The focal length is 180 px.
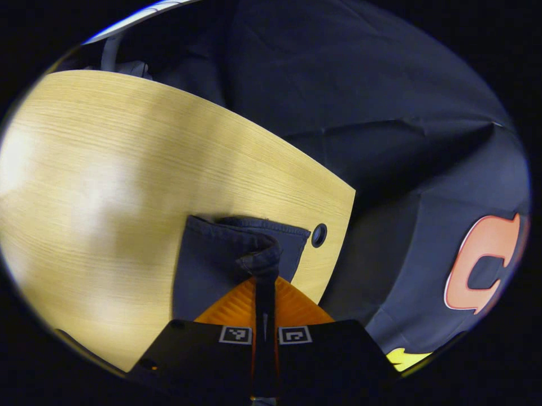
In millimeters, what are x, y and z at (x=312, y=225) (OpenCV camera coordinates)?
(87, 53, 368)

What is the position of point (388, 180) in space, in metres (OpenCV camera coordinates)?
(0.415, -0.093, 0.535)

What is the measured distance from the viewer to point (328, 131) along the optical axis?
0.539 m

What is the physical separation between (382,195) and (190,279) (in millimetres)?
579

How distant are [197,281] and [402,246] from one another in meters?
0.456

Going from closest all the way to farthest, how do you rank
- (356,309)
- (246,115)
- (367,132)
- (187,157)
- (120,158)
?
(120,158) < (187,157) < (356,309) < (367,132) < (246,115)

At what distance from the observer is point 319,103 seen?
0.472 meters

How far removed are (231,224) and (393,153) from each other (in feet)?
1.815

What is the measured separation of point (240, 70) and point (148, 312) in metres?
0.774

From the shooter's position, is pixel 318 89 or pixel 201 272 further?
pixel 318 89

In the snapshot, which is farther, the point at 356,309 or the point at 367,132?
the point at 367,132

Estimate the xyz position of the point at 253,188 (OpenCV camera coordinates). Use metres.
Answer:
(-0.026, -0.024, 0.258)

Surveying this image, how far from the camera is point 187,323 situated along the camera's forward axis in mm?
65

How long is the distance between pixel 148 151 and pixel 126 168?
0.106 ft

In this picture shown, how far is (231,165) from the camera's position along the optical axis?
0.753ft

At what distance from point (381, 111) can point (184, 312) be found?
2.236 feet

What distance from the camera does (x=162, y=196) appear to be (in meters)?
0.176

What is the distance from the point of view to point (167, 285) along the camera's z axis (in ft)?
0.598

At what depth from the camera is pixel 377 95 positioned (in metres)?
0.352

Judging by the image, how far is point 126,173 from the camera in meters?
0.144

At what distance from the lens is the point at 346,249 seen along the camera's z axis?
1.629 ft

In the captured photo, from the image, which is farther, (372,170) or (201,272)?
(372,170)

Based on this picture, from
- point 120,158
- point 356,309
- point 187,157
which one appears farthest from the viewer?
point 356,309
